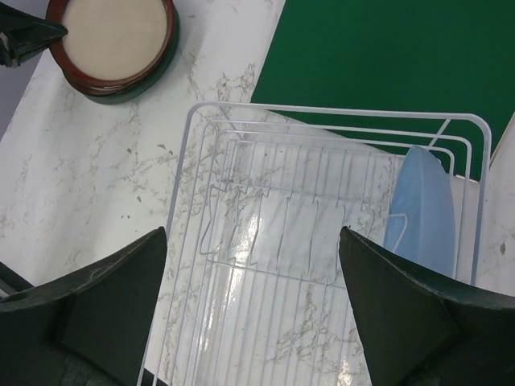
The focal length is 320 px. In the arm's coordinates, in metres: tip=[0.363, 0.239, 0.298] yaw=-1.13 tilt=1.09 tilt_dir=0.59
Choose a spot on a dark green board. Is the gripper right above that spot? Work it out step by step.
Dark green board: pixel (405, 55)
Spot straight below the gripper: (312, 250)
Error right in the picture ≈ 0.130 m
Error up in the picture ≈ 0.234 m
Picture right, in the arm's axes = (cos(yaw), sin(yaw)) = (cos(-1.13), sin(-1.13)) = (0.427, -0.904)
Picture up, in the arm's axes = (-sin(yaw), cos(yaw)) = (0.904, 0.427)
Move = error right × picture right + error up × picture up = 0.130 × (0.427, -0.904) + 0.234 × (0.904, 0.427) = (0.267, -0.018) m
New position = tip + move = (0.363, 0.239) + (0.267, -0.018) = (0.630, 0.221) m
Distance to move = √(0.267² + (-0.018)²) = 0.268 m
Lined up (within 0.02 m)? 0.268 ≥ 0.02, so no
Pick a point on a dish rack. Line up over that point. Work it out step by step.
Dish rack: pixel (254, 311)
Spot straight below the gripper: (312, 250)
Error right in the picture ≈ -0.080 m
Error up in the picture ≈ -0.081 m
Picture right, in the arm's axes = (cos(yaw), sin(yaw)) = (cos(-1.13), sin(-1.13)) = (0.427, -0.904)
Picture up, in the arm's axes = (-sin(yaw), cos(yaw)) = (0.904, 0.427)
Move = error right × picture right + error up × picture up = -0.080 × (0.427, -0.904) + (-0.081) × (0.904, 0.427) = (-0.107, 0.038) m
New position = tip + move = (0.363, 0.239) + (-0.107, 0.038) = (0.256, 0.277) m
Distance to move = √((-0.107)² + 0.038²) = 0.114 m
Already lined up (within 0.02 m)? 0.114 ≥ 0.02, so no
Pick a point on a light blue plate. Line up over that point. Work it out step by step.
Light blue plate: pixel (422, 240)
Spot straight below the gripper: (312, 250)
Error right in the picture ≈ 0.093 m
Error up in the picture ≈ 0.000 m
Picture right, in the arm's axes = (cos(yaw), sin(yaw)) = (cos(-1.13), sin(-1.13)) = (0.427, -0.904)
Picture up, in the arm's axes = (-sin(yaw), cos(yaw)) = (0.904, 0.427)
Move = error right × picture right + error up × picture up = 0.093 × (0.427, -0.904) + 0.000 × (0.904, 0.427) = (0.040, -0.084) m
New position = tip + move = (0.363, 0.239) + (0.040, -0.084) = (0.403, 0.155) m
Distance to move = √(0.040² + (-0.084)²) = 0.093 m
Already lined up (within 0.02 m)? 0.093 ≥ 0.02, so no
